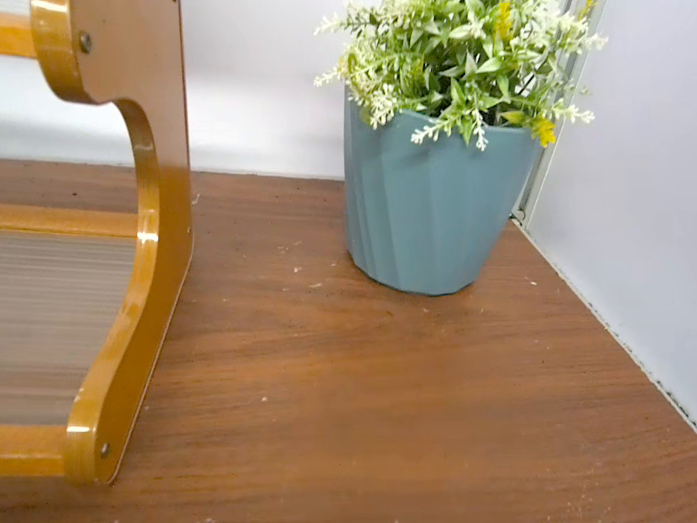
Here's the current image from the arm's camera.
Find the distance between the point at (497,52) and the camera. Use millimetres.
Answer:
Around 263 millimetres.
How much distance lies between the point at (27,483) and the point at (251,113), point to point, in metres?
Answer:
Around 0.346 metres.
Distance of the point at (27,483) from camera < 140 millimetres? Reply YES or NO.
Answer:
NO.
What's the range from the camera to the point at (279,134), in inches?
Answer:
Around 18.8 inches.
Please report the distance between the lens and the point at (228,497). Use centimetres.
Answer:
Around 20.8 centimetres.
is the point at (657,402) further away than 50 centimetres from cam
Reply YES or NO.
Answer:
NO.
